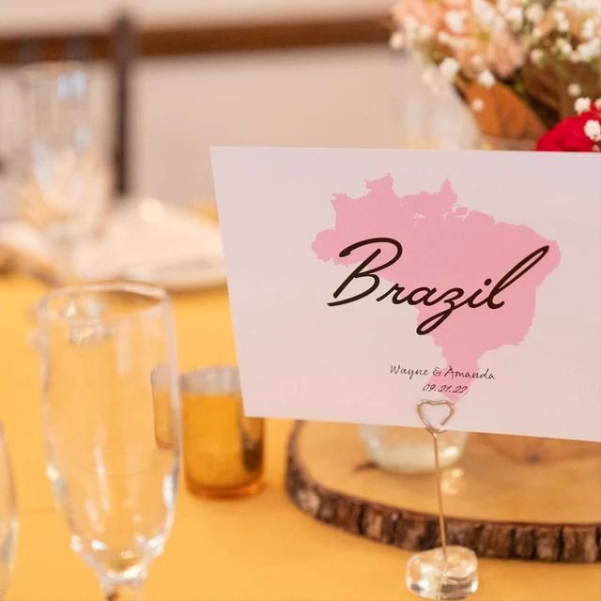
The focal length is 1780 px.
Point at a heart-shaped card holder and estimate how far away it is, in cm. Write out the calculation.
Pixel: (440, 417)
Edge pixels: (417, 408), (449, 419)
Size in the image = √((449 - 417)² + (419 - 408)²) = 34 px
Physical size ≈ 1.5 cm
Depth = focal length · physical size / size in the image = 1780 · 1.5 / 34 = 78.5 cm
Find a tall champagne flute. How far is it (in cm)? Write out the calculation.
Pixel: (111, 424)
Edge pixels: (102, 286), (122, 596)
Size in the image = √((122 - 102)² + (596 - 286)²) = 311 px
Physical size ≈ 13.0 cm
Depth = focal length · physical size / size in the image = 1780 · 13.0 / 311 = 74.4 cm
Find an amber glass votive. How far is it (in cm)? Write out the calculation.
Pixel: (219, 436)
Edge pixels: (207, 368), (231, 496)
Size in the image = √((231 - 207)² + (496 - 368)²) = 130 px
Physical size ≈ 6.6 cm
Depth = focal length · physical size / size in the image = 1780 · 6.6 / 130 = 90.4 cm
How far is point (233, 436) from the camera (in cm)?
90.3
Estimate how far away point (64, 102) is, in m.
1.301
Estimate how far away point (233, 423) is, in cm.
90.4
